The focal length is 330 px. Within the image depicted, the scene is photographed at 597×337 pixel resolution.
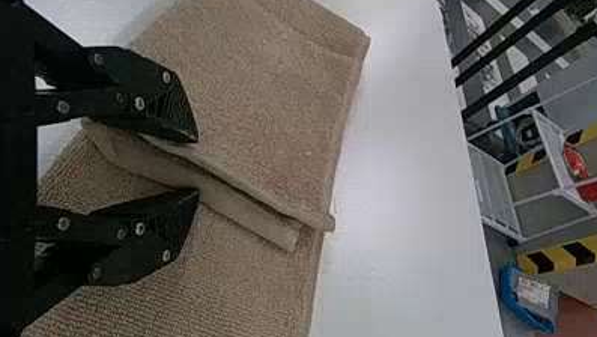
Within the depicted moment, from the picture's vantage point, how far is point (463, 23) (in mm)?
3475

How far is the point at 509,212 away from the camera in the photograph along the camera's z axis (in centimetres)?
187.7

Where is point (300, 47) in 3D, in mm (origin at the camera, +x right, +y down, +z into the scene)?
(2, -117, 313)

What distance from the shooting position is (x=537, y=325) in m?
1.560

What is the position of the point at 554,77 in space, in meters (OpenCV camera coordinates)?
(1.735, -0.618, 2.124)

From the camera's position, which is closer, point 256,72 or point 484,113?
point 256,72

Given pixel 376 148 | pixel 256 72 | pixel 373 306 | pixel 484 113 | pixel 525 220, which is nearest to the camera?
pixel 373 306

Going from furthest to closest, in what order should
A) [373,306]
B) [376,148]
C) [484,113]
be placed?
1. [484,113]
2. [376,148]
3. [373,306]

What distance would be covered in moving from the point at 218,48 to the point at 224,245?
159 mm

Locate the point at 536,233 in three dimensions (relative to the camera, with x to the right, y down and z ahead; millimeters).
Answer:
(1344, 370, 1787)

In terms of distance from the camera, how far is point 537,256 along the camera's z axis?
1756 millimetres

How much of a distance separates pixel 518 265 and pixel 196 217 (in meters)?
2.160

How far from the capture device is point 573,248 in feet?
5.301

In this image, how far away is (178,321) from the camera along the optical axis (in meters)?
0.169

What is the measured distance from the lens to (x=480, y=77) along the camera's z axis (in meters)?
2.928

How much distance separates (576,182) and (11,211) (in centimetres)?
199.4

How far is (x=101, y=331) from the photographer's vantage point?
0.154 metres

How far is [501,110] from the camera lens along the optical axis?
7.888ft

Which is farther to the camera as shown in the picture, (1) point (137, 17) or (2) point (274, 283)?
(1) point (137, 17)

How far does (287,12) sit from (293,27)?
0.017 metres

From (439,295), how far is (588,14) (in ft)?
34.086

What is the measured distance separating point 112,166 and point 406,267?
232 millimetres
